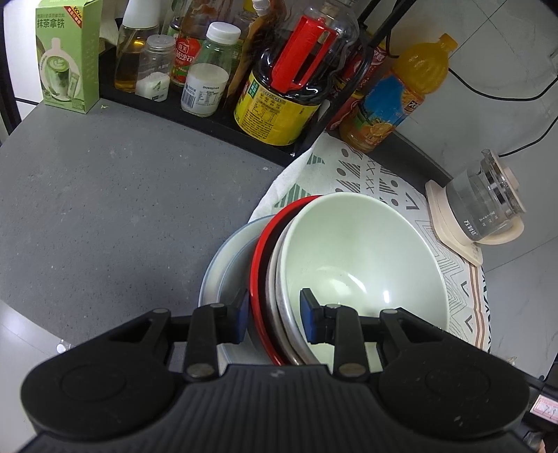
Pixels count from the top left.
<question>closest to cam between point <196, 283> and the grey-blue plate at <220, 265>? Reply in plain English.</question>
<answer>Measured from the camera, the closer of point <196, 283> and the grey-blue plate at <220, 265> is the grey-blue plate at <220, 265>.</answer>
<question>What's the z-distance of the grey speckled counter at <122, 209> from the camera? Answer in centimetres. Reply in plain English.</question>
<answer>Seen from the camera, the grey speckled counter at <122, 209> lies at a depth of 23.9 cm.</answer>
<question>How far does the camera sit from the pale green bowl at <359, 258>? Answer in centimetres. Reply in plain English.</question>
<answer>Seen from the camera, the pale green bowl at <359, 258> lies at a depth of 21.9 cm.</answer>
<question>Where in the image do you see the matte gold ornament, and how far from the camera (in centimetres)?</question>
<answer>This image doesn't seem to have a matte gold ornament in it.</answer>
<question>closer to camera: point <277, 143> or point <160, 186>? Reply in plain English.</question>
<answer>In this photo, of point <277, 143> and point <160, 186>, the one closer to the camera is point <160, 186>.</answer>
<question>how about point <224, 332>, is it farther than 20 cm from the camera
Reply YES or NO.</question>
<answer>NO</answer>
